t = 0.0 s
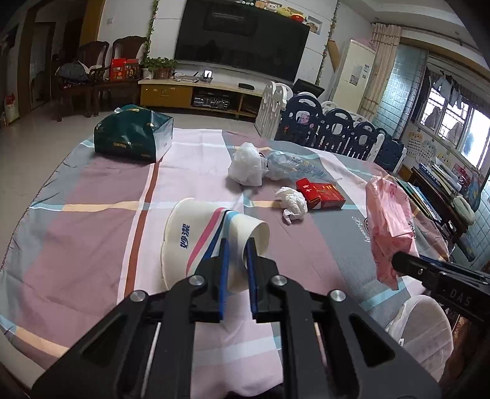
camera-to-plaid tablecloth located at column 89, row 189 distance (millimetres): 231
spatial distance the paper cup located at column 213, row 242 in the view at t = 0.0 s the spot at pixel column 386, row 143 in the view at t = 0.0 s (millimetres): 2344
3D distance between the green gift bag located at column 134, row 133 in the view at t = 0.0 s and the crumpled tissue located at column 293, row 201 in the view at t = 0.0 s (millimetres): 304
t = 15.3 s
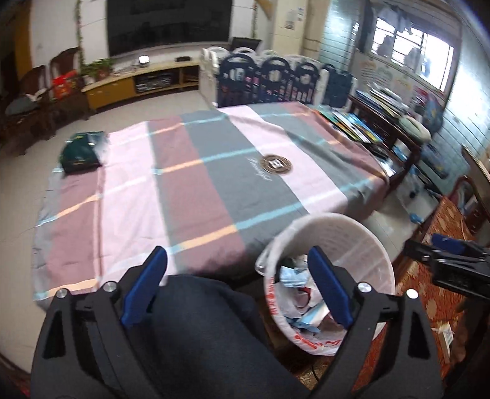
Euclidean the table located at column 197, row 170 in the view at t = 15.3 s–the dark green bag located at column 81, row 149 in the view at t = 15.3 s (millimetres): 350
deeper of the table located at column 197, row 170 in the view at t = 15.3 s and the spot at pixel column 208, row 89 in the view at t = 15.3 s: spot at pixel column 208, row 89 in the view at t = 15.3 s
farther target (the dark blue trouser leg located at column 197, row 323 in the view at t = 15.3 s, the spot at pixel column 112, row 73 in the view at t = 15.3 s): spot at pixel column 112, row 73 in the view at t = 15.3 s
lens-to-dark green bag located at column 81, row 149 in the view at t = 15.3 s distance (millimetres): 363
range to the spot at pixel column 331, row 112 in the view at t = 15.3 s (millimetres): 734
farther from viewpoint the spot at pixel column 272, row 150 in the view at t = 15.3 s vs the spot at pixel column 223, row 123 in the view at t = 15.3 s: spot at pixel column 223, row 123 in the view at t = 15.3 s
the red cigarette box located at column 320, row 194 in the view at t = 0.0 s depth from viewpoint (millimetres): 341
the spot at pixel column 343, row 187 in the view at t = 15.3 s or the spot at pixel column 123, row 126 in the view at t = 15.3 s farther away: spot at pixel column 123, row 126 in the view at t = 15.3 s
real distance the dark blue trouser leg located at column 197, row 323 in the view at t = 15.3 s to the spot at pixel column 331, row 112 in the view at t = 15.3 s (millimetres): 883
